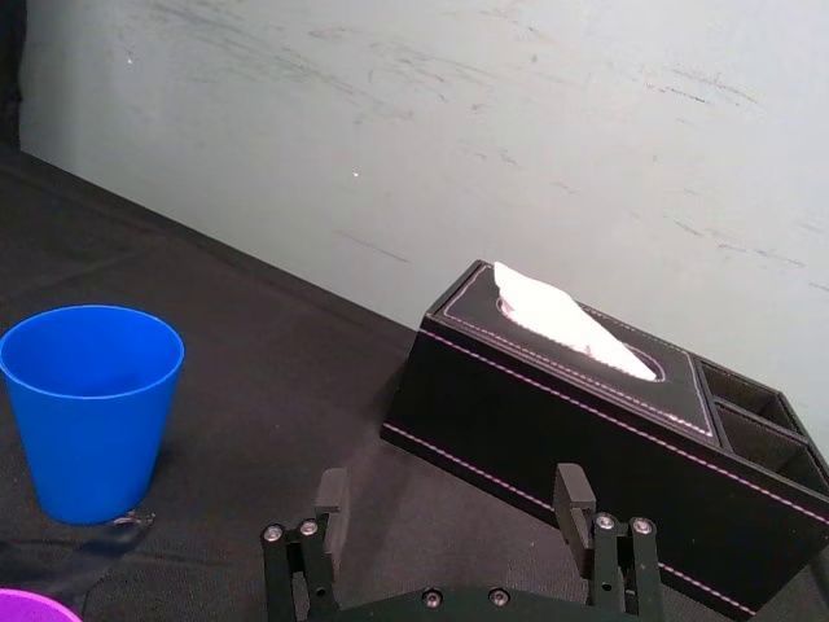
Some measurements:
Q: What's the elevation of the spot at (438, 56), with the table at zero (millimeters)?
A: It's 215 millimetres up.
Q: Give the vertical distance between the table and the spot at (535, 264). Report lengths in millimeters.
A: Its height is 27 millimetres.
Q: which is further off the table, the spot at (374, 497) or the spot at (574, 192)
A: It's the spot at (574, 192).
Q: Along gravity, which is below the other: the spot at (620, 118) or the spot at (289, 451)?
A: The spot at (289, 451) is lower.
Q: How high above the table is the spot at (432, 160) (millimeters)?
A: It's 98 millimetres up.
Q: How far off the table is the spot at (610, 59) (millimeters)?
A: Its height is 271 millimetres.
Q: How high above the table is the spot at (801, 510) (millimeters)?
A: It's 86 millimetres up.
